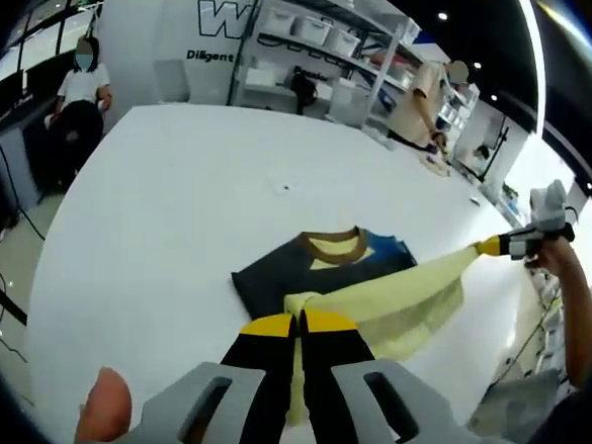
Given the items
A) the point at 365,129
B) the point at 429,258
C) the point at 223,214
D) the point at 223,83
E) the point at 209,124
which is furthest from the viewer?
the point at 223,83

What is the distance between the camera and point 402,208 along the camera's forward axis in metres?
0.545

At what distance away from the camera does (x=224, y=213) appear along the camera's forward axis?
13.28 inches

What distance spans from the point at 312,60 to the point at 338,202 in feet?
8.385

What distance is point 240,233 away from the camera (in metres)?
0.318

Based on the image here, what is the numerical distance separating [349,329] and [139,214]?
1.101ft

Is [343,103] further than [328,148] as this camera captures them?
Yes

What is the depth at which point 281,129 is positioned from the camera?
71.5 cm

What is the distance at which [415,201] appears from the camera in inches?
24.31

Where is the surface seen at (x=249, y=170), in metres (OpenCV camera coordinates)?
(-0.102, -0.113, 0.455)

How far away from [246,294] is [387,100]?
3661mm

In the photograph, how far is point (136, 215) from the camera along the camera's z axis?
271mm

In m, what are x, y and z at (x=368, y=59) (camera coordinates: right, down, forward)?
(0.856, -1.885, 1.863)

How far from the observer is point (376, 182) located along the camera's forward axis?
0.617 meters

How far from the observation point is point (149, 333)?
0.556 feet

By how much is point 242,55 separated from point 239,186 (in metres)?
2.192

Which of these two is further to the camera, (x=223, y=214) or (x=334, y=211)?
(x=334, y=211)

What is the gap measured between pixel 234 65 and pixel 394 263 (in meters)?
2.472

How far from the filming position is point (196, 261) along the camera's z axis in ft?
0.849

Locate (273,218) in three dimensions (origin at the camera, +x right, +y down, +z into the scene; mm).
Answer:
(-38, -5, 364)

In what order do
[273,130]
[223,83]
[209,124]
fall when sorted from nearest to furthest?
[209,124] < [273,130] < [223,83]

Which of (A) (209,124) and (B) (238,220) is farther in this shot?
(A) (209,124)

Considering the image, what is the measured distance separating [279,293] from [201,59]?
2.465 metres
